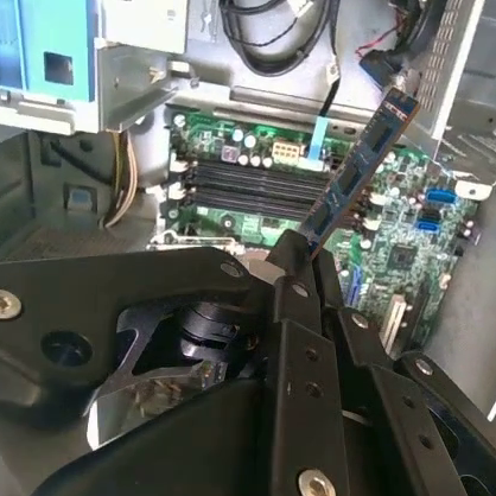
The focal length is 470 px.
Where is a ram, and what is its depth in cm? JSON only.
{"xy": [363, 157], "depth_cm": 14.0}
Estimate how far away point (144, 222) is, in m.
0.38
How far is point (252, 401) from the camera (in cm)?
8.2
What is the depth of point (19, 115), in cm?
19.1
